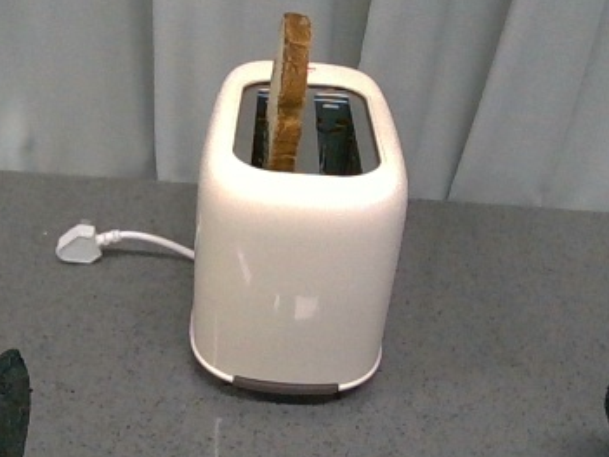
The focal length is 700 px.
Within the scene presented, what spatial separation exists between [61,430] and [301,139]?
242mm

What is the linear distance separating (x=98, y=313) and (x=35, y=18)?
11.90 inches

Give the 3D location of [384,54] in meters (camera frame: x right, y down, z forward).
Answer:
(0.073, -0.161, 0.658)

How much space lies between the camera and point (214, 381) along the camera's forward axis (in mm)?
483

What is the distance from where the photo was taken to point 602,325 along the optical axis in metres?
0.58

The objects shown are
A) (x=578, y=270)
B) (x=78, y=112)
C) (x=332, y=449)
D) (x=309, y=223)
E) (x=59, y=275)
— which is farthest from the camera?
(x=78, y=112)

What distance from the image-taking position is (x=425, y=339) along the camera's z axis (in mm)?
546

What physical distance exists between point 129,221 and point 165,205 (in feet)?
0.14

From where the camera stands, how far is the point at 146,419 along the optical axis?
44.6 centimetres

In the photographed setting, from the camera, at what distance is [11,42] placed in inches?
25.93

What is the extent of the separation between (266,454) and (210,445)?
0.117 feet

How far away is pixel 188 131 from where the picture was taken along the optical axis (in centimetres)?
70.4

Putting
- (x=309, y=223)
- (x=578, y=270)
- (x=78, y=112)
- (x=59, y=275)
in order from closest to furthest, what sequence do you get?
(x=309, y=223), (x=59, y=275), (x=578, y=270), (x=78, y=112)

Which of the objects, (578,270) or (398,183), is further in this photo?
(578,270)

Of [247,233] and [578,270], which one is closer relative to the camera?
[247,233]

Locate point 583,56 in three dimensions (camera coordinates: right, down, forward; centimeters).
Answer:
(25.1, -15.5, 65.0)

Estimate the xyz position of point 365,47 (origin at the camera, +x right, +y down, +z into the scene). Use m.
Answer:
(0.055, -0.167, 0.654)

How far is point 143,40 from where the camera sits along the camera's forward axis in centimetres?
66.8

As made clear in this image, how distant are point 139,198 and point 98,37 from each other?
16.0 centimetres

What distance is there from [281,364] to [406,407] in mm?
97

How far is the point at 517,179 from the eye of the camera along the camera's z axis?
0.72m

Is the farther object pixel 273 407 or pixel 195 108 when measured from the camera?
pixel 195 108

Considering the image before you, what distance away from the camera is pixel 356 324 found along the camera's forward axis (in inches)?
17.45
